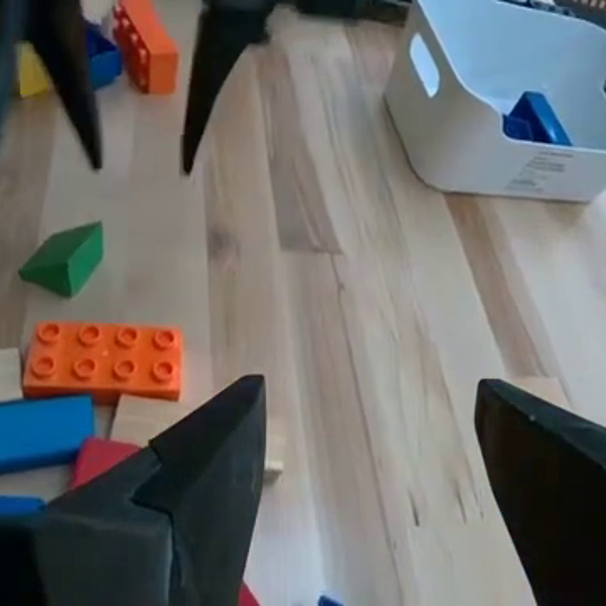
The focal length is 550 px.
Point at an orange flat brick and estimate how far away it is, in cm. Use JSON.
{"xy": [103, 357], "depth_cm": 23.8}
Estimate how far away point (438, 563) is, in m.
0.253
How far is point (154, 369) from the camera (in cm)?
23.8
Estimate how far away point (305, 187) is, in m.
0.365
